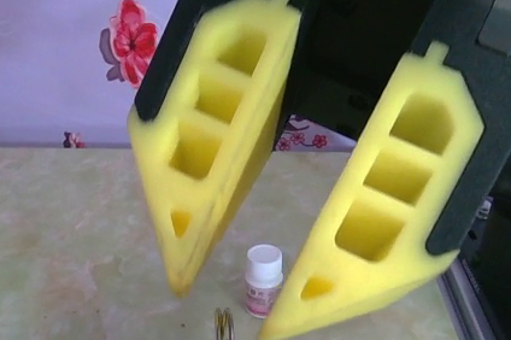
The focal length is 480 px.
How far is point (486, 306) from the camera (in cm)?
35.1
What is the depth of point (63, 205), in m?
0.536
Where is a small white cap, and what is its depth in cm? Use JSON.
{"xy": [265, 258], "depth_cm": 34.2}
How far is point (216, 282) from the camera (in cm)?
40.2
